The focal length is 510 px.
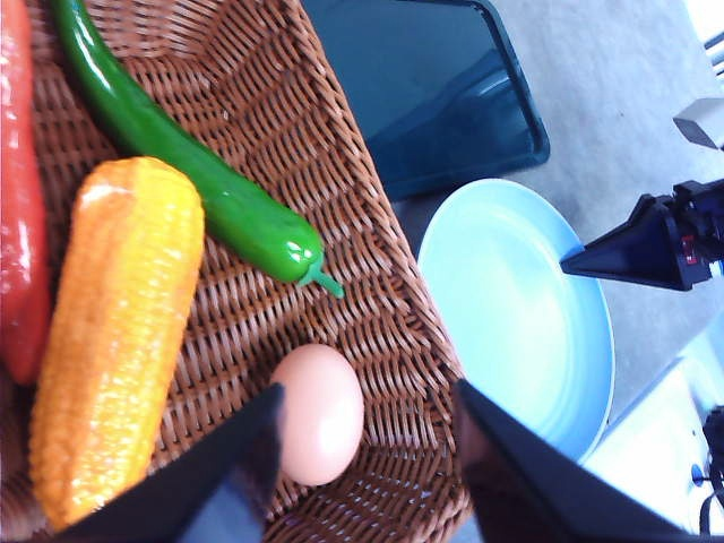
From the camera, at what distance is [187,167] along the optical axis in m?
0.225

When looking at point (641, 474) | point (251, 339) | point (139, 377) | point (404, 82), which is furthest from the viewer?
point (641, 474)

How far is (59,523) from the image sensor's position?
161 millimetres

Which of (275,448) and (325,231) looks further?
(325,231)

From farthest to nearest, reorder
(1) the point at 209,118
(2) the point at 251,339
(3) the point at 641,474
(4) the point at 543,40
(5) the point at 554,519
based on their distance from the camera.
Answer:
(4) the point at 543,40, (3) the point at 641,474, (1) the point at 209,118, (2) the point at 251,339, (5) the point at 554,519

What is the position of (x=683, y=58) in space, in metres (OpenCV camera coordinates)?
(0.450, -0.312, 0.756)

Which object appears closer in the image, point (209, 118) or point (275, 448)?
point (275, 448)

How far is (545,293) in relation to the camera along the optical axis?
0.410 meters

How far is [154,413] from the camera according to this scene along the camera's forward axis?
0.597 ft

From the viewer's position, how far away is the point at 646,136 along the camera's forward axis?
1.990ft

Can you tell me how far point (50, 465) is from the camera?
162 mm

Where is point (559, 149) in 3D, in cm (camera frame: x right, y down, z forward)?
(17.2, -11.4, 48.5)

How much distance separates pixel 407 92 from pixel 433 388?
0.739ft

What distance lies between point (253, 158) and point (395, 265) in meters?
0.097

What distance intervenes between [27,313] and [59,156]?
0.075 metres

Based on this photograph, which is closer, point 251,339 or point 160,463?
point 160,463

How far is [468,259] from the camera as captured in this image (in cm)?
37.0

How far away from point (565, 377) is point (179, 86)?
33.0cm

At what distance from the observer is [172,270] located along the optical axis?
19.2 centimetres

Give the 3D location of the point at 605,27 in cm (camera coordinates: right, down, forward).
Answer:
(27.6, -29.3, 62.3)

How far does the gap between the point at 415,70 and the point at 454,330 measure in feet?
0.649

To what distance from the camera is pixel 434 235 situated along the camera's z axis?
34.5 cm

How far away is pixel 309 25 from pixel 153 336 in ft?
0.555
